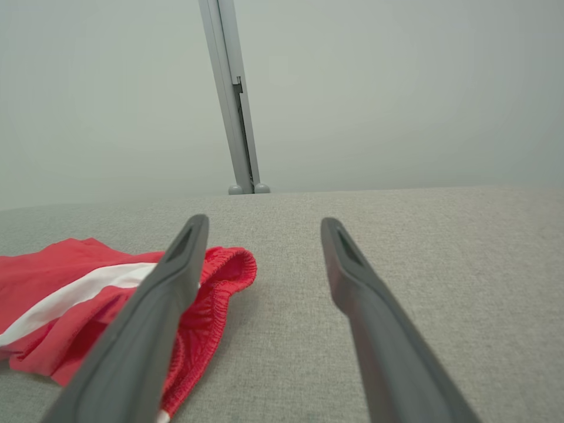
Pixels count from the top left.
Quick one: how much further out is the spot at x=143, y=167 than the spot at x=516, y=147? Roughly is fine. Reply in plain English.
Taking the spot at x=516, y=147 as the reference, the spot at x=143, y=167 is farther away by 13 cm.
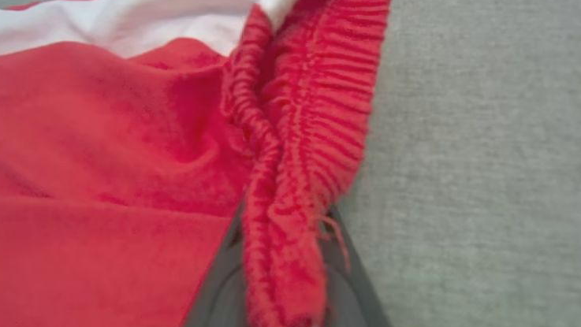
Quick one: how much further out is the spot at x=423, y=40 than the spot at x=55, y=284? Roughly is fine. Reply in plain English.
Taking the spot at x=55, y=284 as the reference, the spot at x=423, y=40 is farther away by 4 cm.
